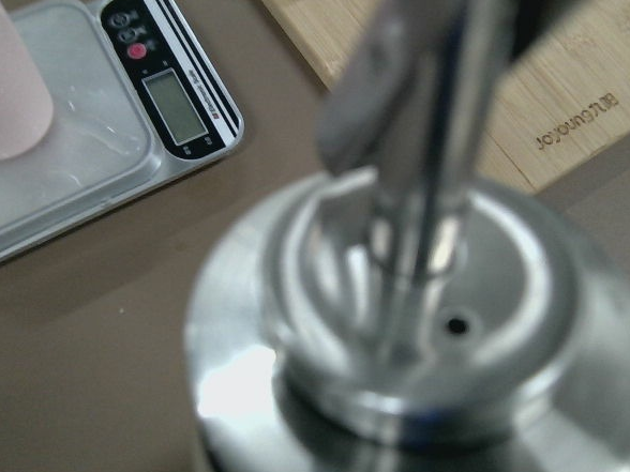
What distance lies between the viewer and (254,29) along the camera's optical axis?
363mm

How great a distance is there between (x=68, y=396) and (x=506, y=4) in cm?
29.4

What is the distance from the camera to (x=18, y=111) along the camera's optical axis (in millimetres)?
256

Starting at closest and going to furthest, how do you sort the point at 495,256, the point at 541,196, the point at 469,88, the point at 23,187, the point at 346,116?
1. the point at 469,88
2. the point at 346,116
3. the point at 495,256
4. the point at 23,187
5. the point at 541,196

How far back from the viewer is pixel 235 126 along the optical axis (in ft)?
1.027

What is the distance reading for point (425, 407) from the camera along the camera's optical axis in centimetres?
11.1

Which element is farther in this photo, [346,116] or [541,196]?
[541,196]

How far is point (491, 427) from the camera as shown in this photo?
4.43 inches

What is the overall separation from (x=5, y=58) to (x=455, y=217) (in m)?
0.224

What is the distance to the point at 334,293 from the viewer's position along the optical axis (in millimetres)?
127

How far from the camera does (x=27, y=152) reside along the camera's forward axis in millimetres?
285

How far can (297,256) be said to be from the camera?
0.135 meters

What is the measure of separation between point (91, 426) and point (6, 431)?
4.6 centimetres

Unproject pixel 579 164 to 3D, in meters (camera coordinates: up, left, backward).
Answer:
(0.047, -0.172, -0.318)

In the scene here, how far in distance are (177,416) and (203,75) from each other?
0.211 metres

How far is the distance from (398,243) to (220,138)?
0.714 feet

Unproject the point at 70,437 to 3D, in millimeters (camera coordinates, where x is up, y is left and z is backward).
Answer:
(-111, 134, -273)

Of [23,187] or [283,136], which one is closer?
[23,187]

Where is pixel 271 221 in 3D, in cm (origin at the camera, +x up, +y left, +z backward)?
(0.4, 1.3, -14.8)

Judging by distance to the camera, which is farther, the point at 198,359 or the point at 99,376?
the point at 99,376

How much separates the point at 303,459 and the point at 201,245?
210 millimetres

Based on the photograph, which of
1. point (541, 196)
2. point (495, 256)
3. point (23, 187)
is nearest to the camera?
point (495, 256)

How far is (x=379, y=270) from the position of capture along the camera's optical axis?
0.127m
